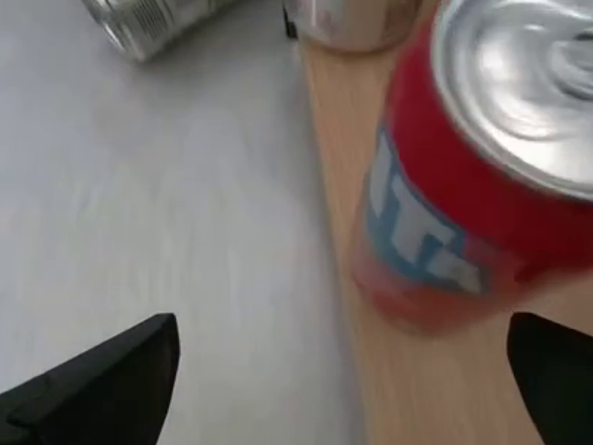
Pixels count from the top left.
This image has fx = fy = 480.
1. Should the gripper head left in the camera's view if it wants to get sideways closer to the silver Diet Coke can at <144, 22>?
yes
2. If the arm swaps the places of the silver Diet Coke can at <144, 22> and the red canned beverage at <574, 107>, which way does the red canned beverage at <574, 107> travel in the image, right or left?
left
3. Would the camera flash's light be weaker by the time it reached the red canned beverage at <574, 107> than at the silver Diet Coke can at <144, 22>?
no
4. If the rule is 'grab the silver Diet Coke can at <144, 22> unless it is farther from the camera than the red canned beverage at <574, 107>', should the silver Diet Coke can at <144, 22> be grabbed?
no
